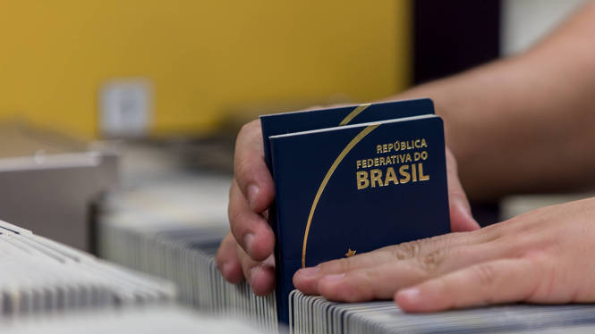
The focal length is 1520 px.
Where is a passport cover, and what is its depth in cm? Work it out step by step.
Pixel: (355, 191)
Edge pixels: (276, 234), (443, 145)
Size in pixels = sqrt((443 - 276)^2 + (234 - 145)^2) = 189 px
Actual size ≈ 9.4 cm
Depth = focal length * actual size / size in pixels = 1520 * 9.4 / 189 = 75.6 cm
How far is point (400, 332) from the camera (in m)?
0.677
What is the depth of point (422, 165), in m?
0.774
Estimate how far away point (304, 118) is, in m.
0.746
